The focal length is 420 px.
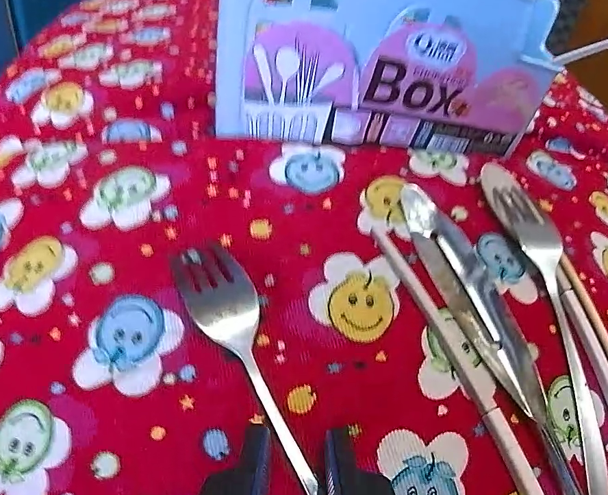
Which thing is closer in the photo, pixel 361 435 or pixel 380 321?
pixel 361 435

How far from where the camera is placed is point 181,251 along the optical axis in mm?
161

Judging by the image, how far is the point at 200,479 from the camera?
0.354 feet

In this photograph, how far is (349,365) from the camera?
0.138m

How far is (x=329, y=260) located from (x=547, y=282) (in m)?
0.099

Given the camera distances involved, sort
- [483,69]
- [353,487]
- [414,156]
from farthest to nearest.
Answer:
[414,156]
[483,69]
[353,487]

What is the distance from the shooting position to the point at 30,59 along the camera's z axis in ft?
0.869

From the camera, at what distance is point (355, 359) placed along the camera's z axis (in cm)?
14.0

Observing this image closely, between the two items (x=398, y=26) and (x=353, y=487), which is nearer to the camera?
(x=353, y=487)

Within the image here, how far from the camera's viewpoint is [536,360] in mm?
147

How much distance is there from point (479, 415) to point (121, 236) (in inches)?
6.08

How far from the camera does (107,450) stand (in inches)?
4.29

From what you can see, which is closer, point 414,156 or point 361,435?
point 361,435

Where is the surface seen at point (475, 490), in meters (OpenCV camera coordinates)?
(0.057, 0.076, 0.113)

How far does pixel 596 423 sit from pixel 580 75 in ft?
5.012

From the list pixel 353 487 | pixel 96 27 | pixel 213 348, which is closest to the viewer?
pixel 353 487

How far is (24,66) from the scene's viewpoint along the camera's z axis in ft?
0.834

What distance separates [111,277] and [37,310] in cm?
3.3

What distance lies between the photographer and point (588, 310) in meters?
0.164

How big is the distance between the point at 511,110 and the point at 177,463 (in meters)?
0.240

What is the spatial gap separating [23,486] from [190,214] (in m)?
0.123

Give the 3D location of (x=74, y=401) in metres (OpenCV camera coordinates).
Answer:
(-0.076, 0.047, 0.118)

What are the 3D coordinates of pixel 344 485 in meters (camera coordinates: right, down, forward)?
(0.009, 0.052, 0.083)
